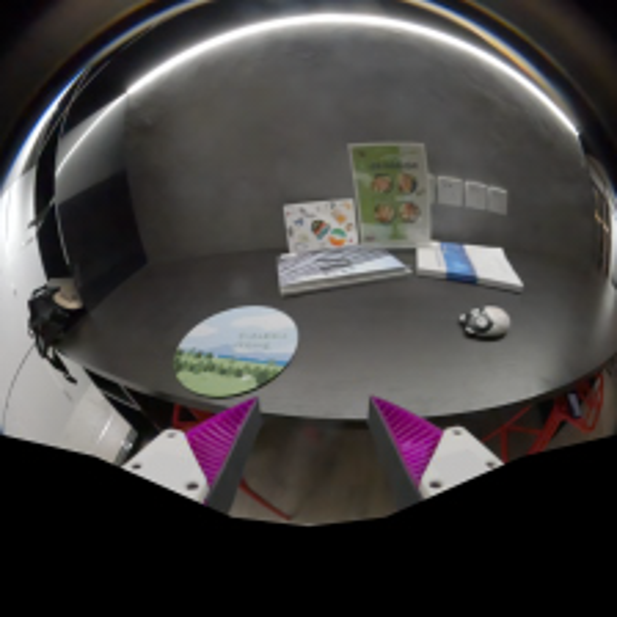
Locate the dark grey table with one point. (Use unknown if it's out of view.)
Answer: (359, 353)
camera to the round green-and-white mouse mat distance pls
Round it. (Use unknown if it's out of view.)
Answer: About 15 inches.
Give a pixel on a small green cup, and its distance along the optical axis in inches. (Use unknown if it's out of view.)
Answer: unknown
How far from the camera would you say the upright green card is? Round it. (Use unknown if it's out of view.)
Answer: About 23 inches.
